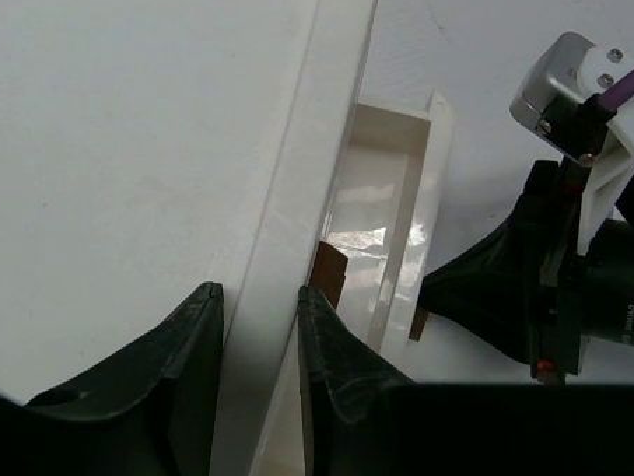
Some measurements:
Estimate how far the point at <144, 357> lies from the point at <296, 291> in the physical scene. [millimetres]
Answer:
approx. 51mm
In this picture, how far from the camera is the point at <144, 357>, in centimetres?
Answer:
approx. 9.1cm
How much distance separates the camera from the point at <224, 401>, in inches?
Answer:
approx. 5.2in
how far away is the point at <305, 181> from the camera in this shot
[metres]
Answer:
approx. 0.138m
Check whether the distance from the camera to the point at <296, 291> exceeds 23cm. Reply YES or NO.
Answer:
NO
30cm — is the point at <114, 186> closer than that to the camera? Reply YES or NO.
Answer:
YES
